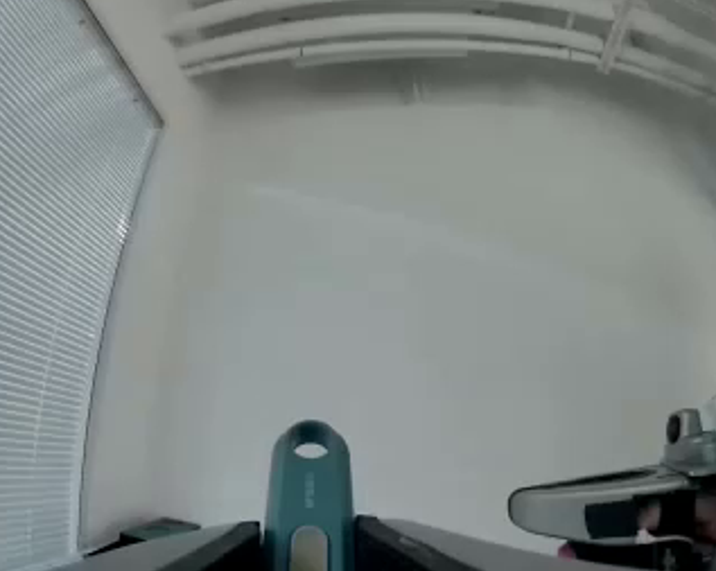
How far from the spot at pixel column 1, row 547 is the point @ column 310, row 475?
96.0 centimetres
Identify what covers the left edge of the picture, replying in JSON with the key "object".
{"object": "window blinds"}
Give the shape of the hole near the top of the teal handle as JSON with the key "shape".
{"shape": "oval"}
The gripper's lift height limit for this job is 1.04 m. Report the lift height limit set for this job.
1.04 m
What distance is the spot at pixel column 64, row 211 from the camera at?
75.9 centimetres
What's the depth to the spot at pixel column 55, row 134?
71.9 centimetres
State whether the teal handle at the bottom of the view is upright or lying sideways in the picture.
upright
